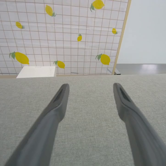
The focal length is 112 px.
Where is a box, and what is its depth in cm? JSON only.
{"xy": [37, 72], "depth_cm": 73.9}
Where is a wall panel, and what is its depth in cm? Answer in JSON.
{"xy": [32, 34], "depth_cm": 68.0}
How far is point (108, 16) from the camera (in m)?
0.69
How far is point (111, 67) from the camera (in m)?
0.90
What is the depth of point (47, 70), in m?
0.77
